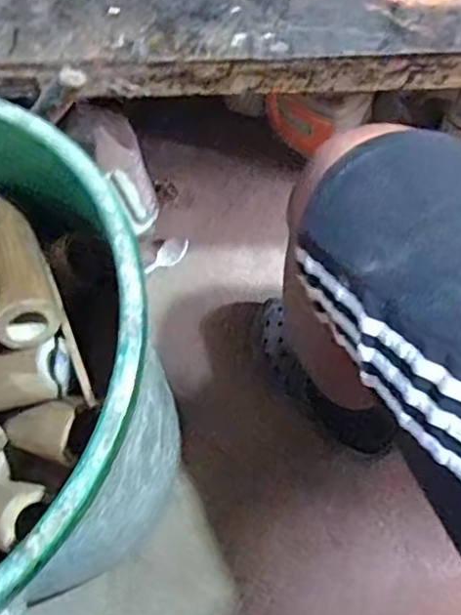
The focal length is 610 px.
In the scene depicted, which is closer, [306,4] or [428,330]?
[428,330]

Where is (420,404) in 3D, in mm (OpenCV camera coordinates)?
(122, 62, 397)

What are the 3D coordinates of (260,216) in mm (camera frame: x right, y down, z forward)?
(52, -161, 1062)

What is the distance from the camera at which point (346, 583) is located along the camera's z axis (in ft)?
2.776

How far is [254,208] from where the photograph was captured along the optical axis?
3.504ft

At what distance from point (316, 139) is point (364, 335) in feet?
2.094

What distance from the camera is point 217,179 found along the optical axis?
1070 millimetres

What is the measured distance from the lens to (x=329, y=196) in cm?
44.7

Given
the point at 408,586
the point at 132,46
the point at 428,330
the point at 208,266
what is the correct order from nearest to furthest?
the point at 428,330 < the point at 132,46 < the point at 408,586 < the point at 208,266

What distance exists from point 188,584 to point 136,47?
0.693 meters

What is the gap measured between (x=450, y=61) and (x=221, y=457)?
0.616 metres

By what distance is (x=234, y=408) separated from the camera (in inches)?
35.79

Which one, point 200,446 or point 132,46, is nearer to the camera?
point 132,46

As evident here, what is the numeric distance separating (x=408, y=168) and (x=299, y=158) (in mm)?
678

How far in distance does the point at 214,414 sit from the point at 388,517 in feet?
0.913

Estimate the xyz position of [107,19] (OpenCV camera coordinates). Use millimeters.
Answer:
(-105, -248, 510)

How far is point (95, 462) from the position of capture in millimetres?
390

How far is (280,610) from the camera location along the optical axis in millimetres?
845

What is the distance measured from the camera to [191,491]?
0.892m

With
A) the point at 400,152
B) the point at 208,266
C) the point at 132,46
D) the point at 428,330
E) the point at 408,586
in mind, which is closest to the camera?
the point at 428,330

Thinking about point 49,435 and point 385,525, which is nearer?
point 49,435

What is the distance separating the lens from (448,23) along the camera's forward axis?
49.5cm

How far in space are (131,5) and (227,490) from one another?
0.649m
